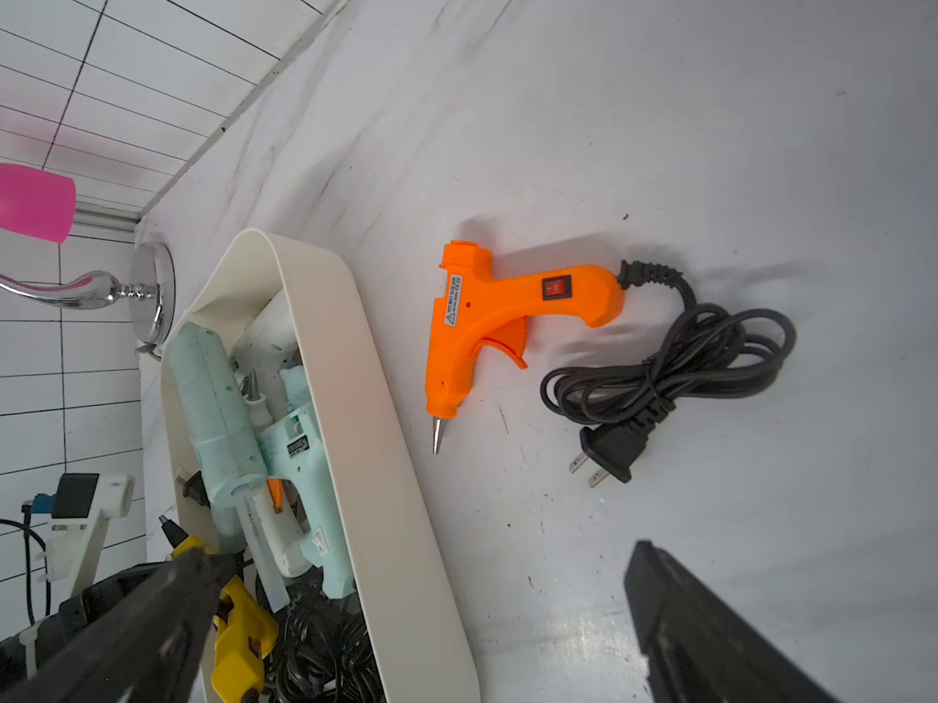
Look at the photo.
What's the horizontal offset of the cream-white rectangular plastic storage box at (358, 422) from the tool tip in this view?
1.8 in to the left.
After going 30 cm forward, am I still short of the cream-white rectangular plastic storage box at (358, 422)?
No.
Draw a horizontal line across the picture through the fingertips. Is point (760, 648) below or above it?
Below.
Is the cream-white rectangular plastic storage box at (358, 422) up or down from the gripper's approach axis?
Down.
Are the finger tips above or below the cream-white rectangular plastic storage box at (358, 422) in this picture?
Below.
